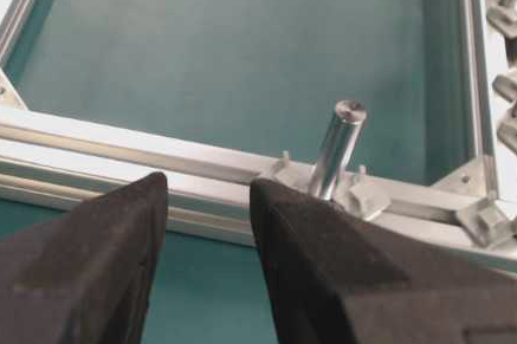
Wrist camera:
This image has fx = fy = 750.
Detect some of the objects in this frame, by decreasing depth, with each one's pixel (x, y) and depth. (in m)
1. gray plastic clip: [282, 172], 0.330 m
2. gray plastic clip: [356, 194], 0.327 m
3. gray plastic clip: [483, 220], 0.321 m
4. silver metal rod: [348, 118], 0.288 m

